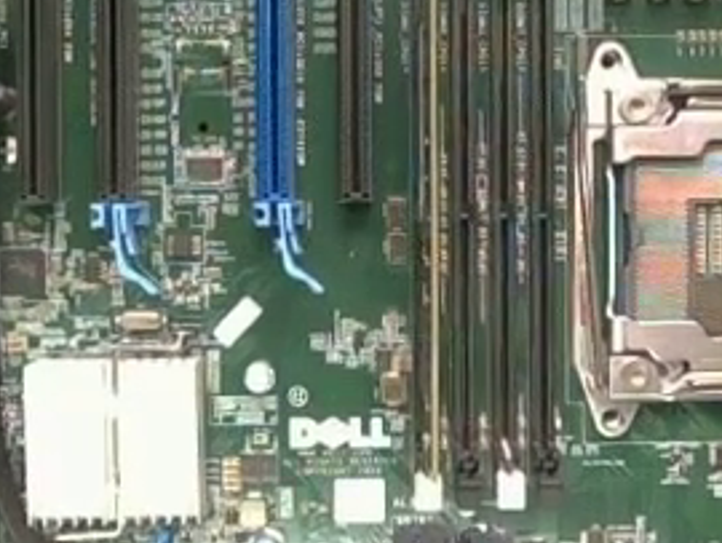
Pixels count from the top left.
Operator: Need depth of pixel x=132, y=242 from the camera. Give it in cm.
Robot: 26.5 cm.
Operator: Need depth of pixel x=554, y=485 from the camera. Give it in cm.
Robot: 27.1 cm.
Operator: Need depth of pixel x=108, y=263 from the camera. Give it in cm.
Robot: 27.8 cm.
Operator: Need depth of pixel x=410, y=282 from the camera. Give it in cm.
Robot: 27.7 cm.
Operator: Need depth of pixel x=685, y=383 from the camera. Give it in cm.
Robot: 27.3 cm.
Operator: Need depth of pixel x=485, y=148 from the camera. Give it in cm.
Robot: 27.3 cm.
